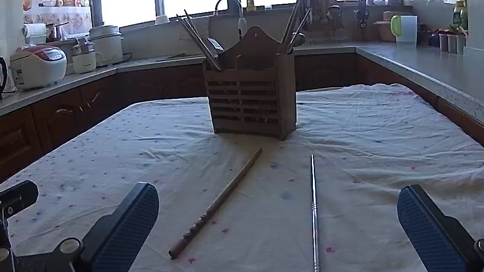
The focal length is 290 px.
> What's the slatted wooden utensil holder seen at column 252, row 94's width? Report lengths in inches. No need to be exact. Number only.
6
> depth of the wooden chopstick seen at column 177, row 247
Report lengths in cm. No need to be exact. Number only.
22
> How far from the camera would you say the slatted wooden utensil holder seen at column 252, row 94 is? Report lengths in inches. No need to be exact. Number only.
19
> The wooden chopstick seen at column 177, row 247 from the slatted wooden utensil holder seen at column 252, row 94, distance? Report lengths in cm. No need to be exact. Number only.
29
